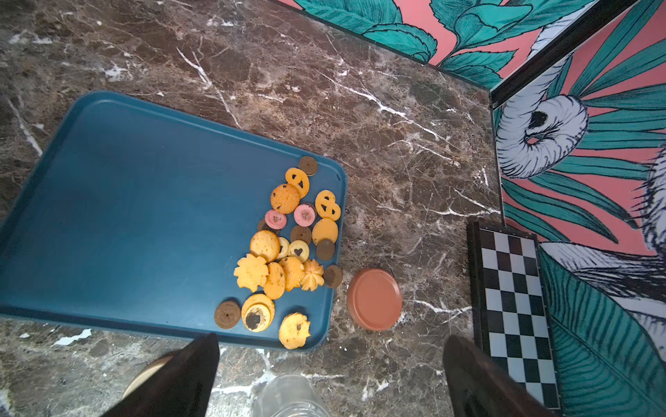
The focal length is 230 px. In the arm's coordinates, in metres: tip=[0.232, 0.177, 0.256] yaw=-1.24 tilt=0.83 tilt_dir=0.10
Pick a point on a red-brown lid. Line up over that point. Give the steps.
Red-brown lid: pixel (375, 299)
Where the gripper would land: (288, 316)
Gap right in the picture ≈ 0.125 m
Gap up in the picture ≈ 0.020 m
Picture right, in the arm's axes = (cos(yaw), sin(yaw)) = (cos(-1.24), sin(-1.24)) = (0.325, -0.946)
Picture up, in the arm's axes = (-sin(yaw), cos(yaw)) = (0.946, 0.325)
Move = gap right × picture right + gap up × picture up = 0.125 × (0.325, -0.946) + 0.020 × (0.946, 0.325) = (0.060, -0.112) m
New position = tip + move = (0.232, 0.177) + (0.060, -0.112) = (0.292, 0.065) m
Length of the move = √(0.060² + (-0.112)²) = 0.127 m
Lined up before moving (within 0.02 m)? 0.127 ≥ 0.02, so no
